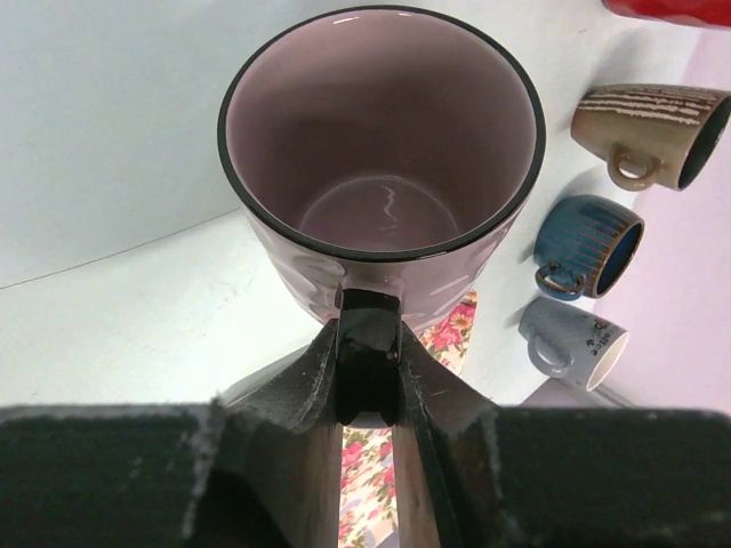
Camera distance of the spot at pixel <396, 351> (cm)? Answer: roughly 10.9 centimeters
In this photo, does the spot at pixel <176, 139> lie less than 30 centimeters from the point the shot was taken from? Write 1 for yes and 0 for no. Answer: 1
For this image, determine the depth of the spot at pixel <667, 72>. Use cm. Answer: roughly 41.7 centimeters
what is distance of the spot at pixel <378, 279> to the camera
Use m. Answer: roughly 0.114 meters
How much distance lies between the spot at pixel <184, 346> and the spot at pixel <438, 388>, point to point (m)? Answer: roughly 0.156 meters
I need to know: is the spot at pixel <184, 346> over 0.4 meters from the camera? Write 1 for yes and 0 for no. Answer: 0
